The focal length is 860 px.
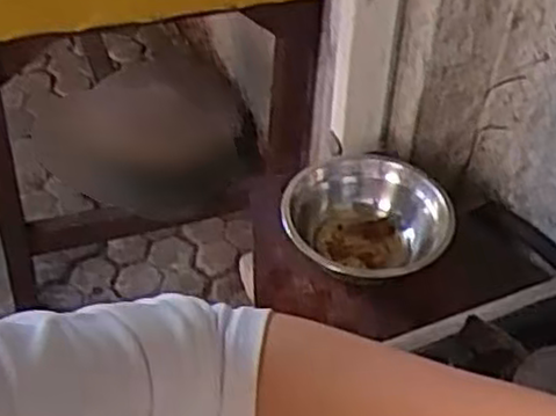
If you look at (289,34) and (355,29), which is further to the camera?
(289,34)

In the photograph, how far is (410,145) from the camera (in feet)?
3.77

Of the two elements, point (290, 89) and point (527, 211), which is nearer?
point (527, 211)

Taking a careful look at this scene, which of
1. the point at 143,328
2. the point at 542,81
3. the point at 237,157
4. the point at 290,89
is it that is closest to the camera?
the point at 143,328

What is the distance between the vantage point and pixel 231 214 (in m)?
1.76

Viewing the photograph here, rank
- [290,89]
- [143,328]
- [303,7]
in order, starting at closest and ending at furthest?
1. [143,328]
2. [303,7]
3. [290,89]

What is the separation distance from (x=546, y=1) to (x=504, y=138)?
226 mm

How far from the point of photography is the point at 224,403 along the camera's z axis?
1.398 ft

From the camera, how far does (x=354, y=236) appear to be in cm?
103.6

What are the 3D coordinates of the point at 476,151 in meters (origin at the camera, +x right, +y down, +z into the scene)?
(0.268, -0.077, 1.155)

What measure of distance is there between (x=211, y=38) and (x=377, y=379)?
69.43 inches

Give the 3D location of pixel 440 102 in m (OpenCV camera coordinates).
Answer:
(0.199, -0.129, 1.046)

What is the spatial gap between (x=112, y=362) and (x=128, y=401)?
0.062 ft

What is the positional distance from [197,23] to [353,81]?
3.426 ft

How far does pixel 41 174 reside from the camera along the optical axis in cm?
209.6

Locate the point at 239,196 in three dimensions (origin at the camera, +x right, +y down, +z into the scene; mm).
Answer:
(-79, -24, 1790)

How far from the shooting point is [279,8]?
4.728ft

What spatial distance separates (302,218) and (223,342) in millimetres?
592

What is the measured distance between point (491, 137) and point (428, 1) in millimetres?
209

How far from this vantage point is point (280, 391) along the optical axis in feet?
1.34

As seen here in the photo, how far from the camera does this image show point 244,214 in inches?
69.52

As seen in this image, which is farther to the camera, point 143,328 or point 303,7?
point 303,7

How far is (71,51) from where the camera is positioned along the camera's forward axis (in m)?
2.26
